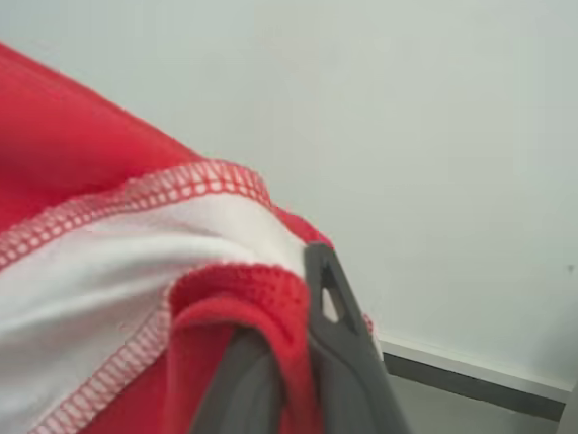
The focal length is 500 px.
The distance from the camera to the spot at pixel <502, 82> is 51 centimetres.
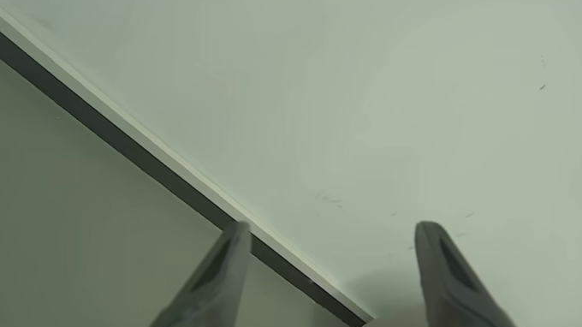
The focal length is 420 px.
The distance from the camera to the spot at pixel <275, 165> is 69 centimetres.
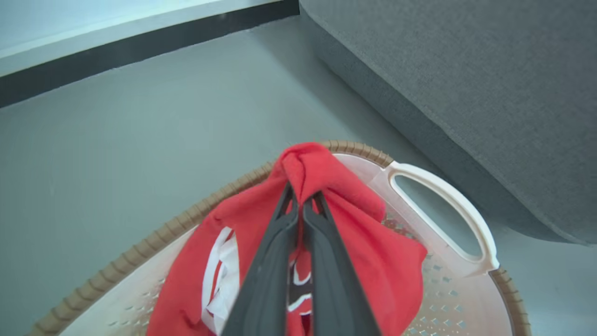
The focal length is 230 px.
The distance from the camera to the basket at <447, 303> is 20 centimetres.
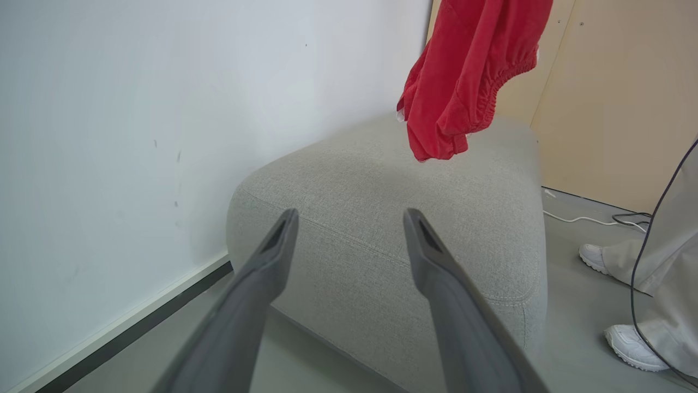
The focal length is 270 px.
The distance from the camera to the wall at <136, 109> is 40 centimetres.
